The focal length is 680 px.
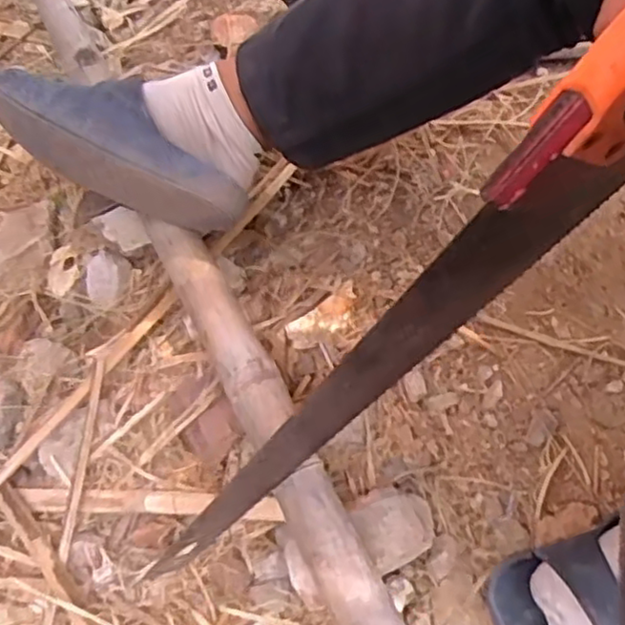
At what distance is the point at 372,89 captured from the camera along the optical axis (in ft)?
1.639

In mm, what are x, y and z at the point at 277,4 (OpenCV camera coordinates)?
(-49, -424, 884)

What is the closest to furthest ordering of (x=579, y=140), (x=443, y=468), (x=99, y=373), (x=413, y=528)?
(x=579, y=140), (x=413, y=528), (x=443, y=468), (x=99, y=373)

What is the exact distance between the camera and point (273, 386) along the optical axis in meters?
0.526

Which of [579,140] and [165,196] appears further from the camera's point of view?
[165,196]

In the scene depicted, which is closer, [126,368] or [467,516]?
[467,516]

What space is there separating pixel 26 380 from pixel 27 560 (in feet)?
0.542

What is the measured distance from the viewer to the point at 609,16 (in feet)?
0.954

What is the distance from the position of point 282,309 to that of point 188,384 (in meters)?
0.108

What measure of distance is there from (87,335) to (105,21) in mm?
560

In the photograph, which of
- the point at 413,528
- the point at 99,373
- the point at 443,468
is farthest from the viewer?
the point at 99,373

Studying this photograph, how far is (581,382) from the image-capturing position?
61.3 cm

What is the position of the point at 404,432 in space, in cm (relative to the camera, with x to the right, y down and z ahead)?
(8.0, 9.7, 59.2)

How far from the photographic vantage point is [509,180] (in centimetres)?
32.5

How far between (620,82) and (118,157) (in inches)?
15.60

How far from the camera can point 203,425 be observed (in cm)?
61.4

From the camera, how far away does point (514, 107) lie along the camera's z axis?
74.9 cm

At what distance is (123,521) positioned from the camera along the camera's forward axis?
61.2 centimetres

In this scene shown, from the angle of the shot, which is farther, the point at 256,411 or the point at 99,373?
the point at 99,373

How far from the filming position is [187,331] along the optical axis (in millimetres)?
665

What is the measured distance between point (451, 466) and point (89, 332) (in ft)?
1.241

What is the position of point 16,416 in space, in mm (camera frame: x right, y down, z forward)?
(-262, 87, 659)

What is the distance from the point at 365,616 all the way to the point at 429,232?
0.370 meters
